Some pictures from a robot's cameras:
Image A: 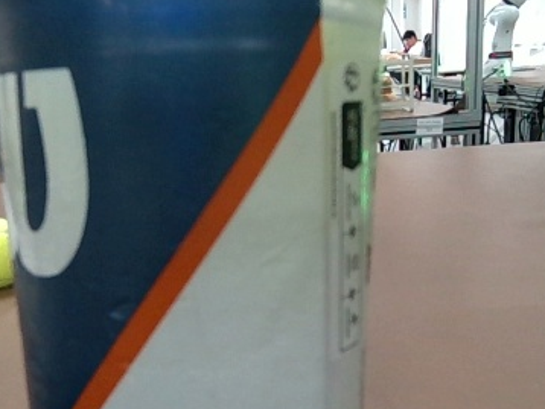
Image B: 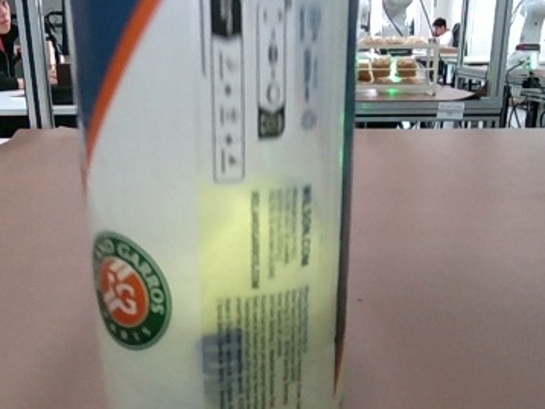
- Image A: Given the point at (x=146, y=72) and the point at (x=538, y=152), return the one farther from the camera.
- the point at (x=538, y=152)
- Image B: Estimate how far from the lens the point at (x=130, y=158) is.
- 0.132 meters
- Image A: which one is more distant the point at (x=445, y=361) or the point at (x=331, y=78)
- the point at (x=445, y=361)
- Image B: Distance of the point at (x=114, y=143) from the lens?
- 0.132 meters
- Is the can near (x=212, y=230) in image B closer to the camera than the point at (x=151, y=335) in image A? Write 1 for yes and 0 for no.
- 0
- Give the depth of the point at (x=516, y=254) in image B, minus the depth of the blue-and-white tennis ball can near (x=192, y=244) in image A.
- 0.426 meters
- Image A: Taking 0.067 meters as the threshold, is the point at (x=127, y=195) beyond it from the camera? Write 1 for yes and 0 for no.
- 1
